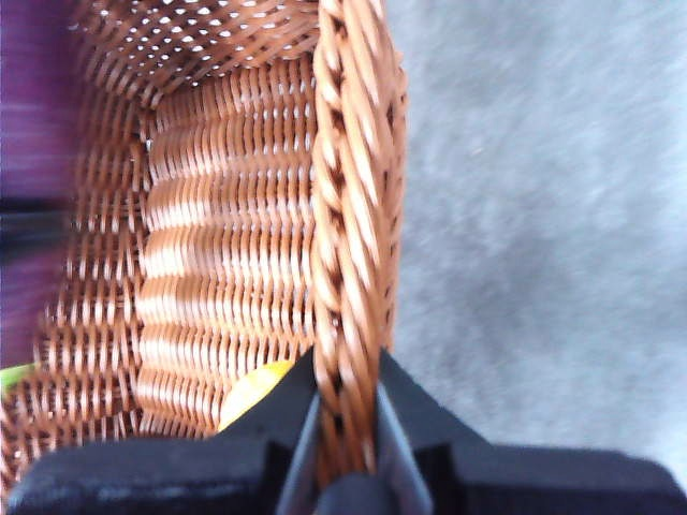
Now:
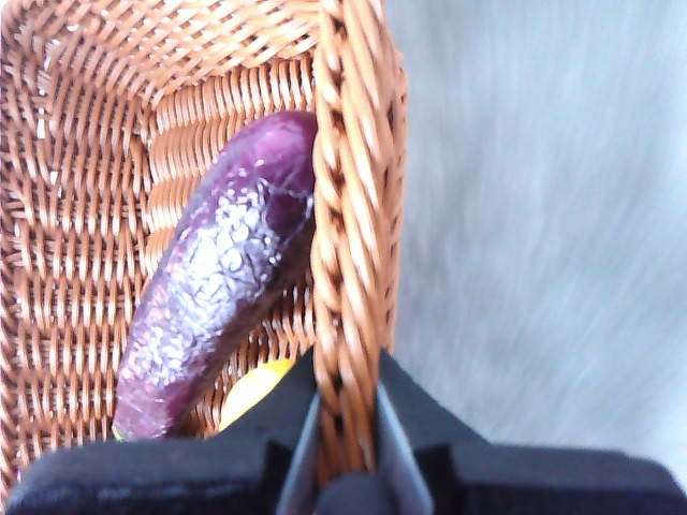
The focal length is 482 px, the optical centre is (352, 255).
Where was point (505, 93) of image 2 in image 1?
[549, 37]
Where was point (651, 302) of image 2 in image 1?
out of view
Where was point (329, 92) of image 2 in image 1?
moved
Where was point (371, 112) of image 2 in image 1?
moved
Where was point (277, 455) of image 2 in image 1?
on the gripper
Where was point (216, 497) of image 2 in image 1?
on the gripper
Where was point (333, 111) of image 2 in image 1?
moved
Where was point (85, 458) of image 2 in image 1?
on the gripper
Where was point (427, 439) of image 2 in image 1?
on the gripper
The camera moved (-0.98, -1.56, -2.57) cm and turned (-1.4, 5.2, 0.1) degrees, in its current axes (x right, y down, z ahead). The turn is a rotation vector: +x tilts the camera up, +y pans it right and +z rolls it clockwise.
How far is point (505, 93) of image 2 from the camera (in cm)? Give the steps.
Same point in image 1: (549, 37)
Lens distortion: small
With the camera's turn undone = (549, 37) rotated by (1.4, -5.2, -0.1) degrees = (501, 30)
Parallax in y = 30 - 93 = -63 px
Pixels from centre = 30 - 255 = -225 px
Depth = (focal length * move down - pixels from centre * move ahead) / parallax = (482 * (-1.56) - (-225) * (-2.57)) / (-63) = (-751.92 - 578.25) / (-63) = -1330.17 / (-63) = 21.1 cm
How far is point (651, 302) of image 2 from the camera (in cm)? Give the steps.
Same point in image 1: out of view, so can't triangulate
Estimated depth ~ 17.4 cm
